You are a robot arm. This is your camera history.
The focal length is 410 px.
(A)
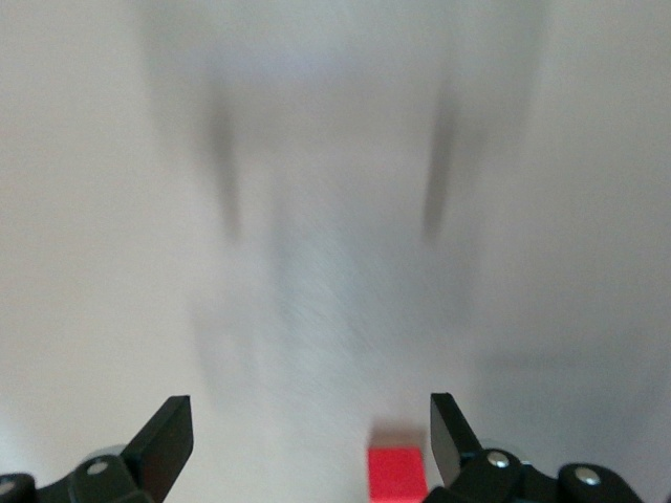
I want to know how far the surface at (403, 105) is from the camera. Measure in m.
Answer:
0.182
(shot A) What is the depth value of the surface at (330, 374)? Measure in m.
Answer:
0.255
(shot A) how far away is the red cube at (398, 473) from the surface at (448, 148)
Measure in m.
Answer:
0.218
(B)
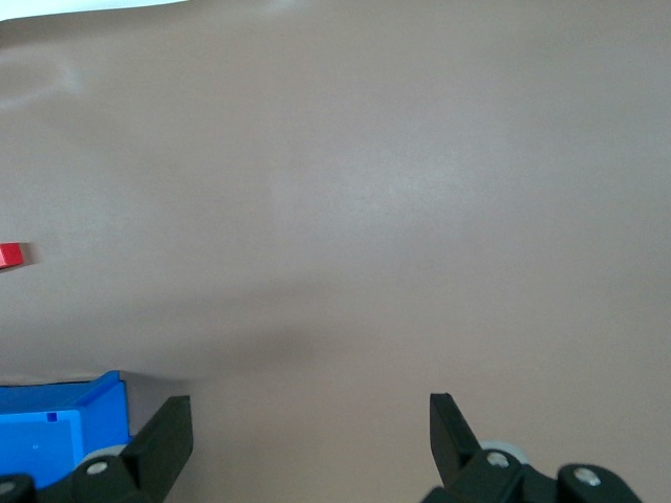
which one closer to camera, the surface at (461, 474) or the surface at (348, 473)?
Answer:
surface at (461, 474)
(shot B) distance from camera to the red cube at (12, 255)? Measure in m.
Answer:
0.654
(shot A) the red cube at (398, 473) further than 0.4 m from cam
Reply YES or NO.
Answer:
NO
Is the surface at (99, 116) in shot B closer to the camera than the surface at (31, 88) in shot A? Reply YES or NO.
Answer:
NO
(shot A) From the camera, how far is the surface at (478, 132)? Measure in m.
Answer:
0.187
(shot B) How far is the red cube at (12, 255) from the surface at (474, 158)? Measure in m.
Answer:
0.769
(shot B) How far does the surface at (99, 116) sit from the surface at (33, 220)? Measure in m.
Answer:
0.207
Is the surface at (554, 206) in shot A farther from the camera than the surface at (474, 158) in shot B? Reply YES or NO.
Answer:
NO
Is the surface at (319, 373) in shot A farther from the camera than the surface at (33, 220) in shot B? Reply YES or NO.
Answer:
NO
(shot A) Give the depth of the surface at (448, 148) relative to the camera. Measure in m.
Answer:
0.191
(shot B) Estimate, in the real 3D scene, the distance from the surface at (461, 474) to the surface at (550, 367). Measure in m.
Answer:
0.679
